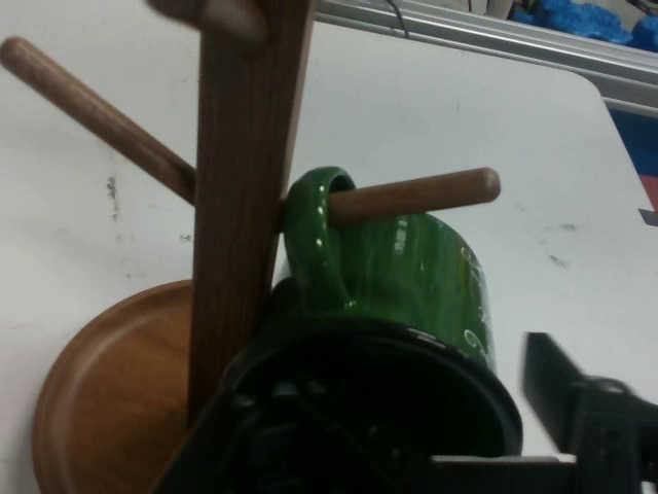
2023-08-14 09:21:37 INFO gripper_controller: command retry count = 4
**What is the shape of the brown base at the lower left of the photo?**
The brown base appears to be round, like a disc.

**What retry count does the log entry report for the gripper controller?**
4 retries

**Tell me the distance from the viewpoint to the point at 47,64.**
~16.2 centimeters

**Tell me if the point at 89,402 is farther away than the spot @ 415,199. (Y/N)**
Y

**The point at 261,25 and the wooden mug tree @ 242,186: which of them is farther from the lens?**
the wooden mug tree @ 242,186

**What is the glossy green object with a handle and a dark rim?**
A green mug.

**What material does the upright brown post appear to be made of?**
The upright post appears to be made of wood.

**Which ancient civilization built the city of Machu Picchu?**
Machu Picchu was built by the Inca civilization.

